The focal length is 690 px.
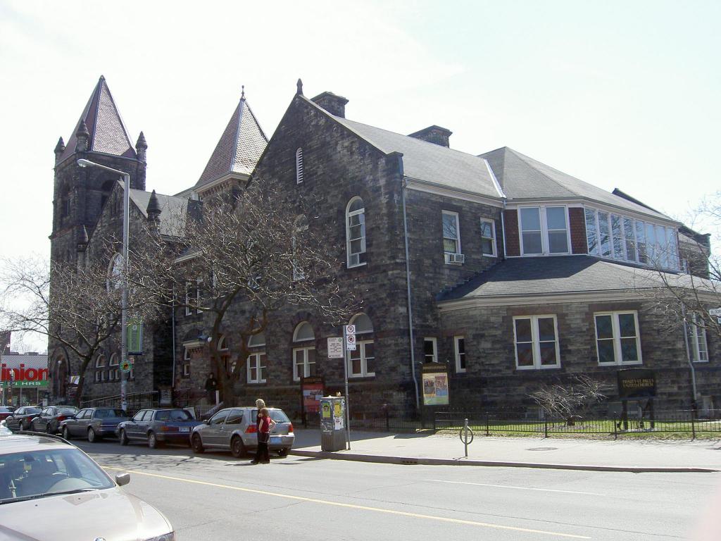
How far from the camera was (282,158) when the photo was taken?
32.4 meters

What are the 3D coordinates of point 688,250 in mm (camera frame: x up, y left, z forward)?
(993, -16220, 33969)

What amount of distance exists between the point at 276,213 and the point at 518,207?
35.8 feet

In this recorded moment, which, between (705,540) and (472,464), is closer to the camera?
(705,540)

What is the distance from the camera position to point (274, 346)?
103ft

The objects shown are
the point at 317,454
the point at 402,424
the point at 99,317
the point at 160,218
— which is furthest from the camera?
the point at 160,218

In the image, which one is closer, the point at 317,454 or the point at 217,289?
the point at 317,454

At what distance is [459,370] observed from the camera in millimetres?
26641

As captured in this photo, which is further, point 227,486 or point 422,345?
point 422,345

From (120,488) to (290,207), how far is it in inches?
948

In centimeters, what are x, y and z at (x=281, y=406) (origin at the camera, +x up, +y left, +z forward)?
(-607, 355, 3073)

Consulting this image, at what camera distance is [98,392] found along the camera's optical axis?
47.4 meters

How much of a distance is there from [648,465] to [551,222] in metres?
18.1

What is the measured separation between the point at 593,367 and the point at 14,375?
62362 millimetres

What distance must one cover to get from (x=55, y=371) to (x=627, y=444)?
161ft

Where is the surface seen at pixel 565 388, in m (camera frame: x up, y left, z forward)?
(-4.27, -7.41, 24.88)

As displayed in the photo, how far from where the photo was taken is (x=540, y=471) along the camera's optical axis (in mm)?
14031

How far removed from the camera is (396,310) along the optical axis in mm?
25875

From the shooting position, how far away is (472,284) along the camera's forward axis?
2744 cm

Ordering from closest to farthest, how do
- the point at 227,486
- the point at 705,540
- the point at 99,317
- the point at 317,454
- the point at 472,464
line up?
the point at 705,540 → the point at 227,486 → the point at 472,464 → the point at 317,454 → the point at 99,317

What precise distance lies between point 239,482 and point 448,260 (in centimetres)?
1627

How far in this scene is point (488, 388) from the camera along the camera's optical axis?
25.2m

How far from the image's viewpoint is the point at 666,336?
83.5ft
